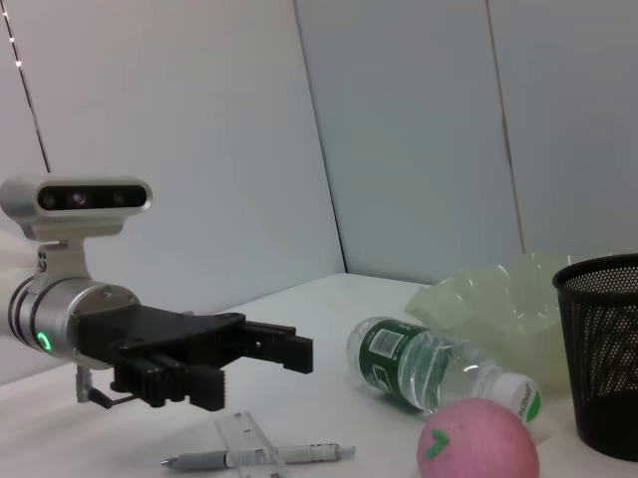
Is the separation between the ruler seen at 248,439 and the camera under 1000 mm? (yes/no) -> Yes.
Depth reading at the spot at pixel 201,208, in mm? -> Approximately 891 mm.
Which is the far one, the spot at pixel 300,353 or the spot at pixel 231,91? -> The spot at pixel 231,91.
